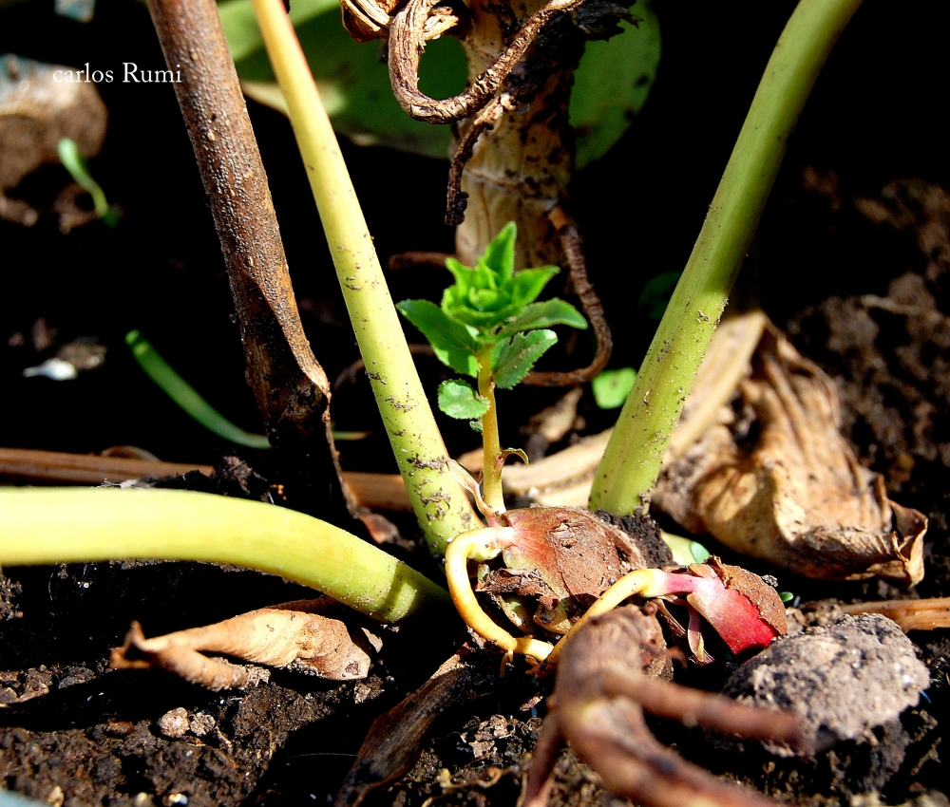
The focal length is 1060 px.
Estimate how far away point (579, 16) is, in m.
0.149
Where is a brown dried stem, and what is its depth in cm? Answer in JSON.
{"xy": [586, 304], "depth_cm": 17.8}
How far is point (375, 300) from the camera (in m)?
0.140
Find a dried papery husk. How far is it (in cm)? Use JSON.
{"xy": [257, 645], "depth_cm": 14.1}
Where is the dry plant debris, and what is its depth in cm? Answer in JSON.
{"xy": [790, 480], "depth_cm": 18.5}
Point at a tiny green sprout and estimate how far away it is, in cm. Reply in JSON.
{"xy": [491, 339], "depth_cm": 13.6}
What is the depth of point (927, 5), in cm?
21.4
